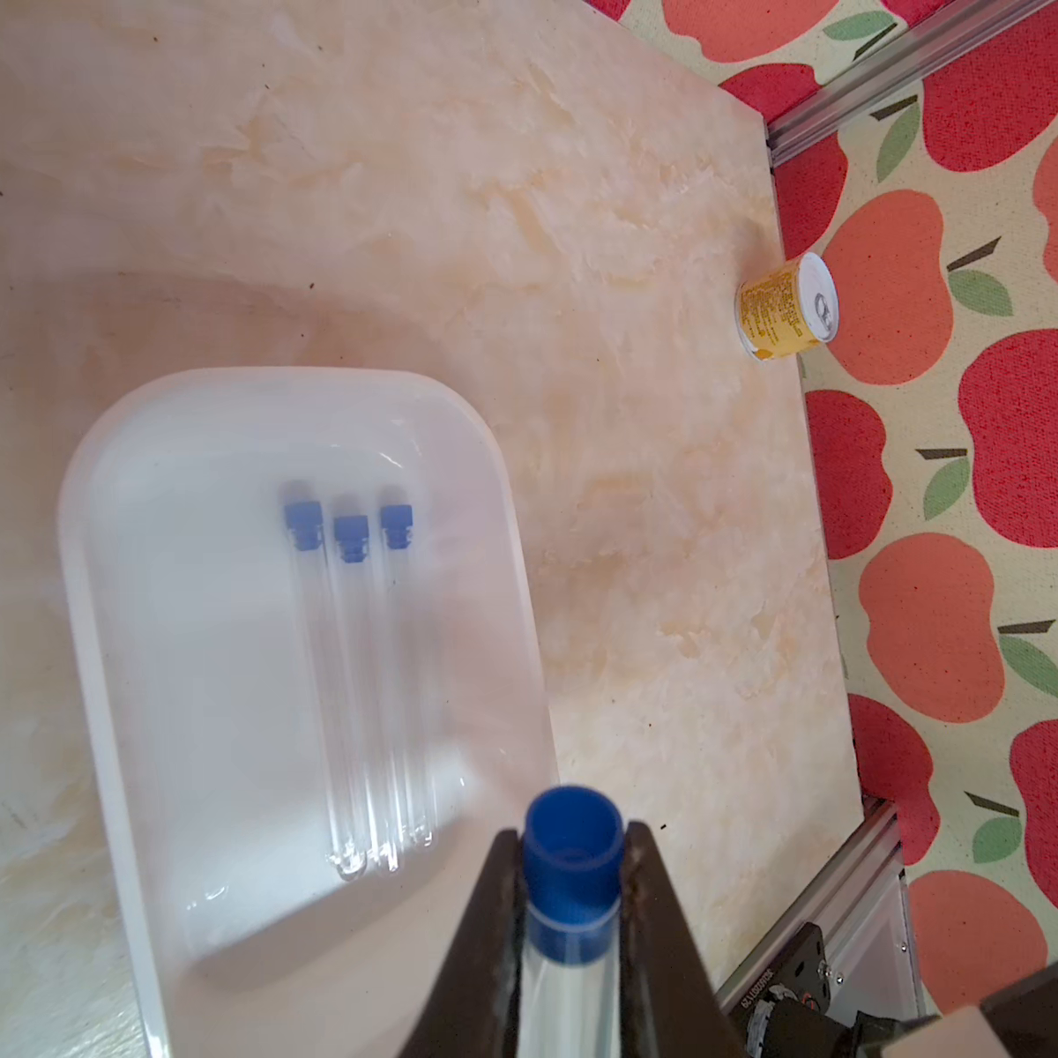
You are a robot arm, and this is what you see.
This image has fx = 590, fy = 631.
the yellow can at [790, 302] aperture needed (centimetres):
9.1
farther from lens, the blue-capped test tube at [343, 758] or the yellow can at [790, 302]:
yellow can
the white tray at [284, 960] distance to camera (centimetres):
25.2
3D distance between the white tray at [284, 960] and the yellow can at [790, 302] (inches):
21.4
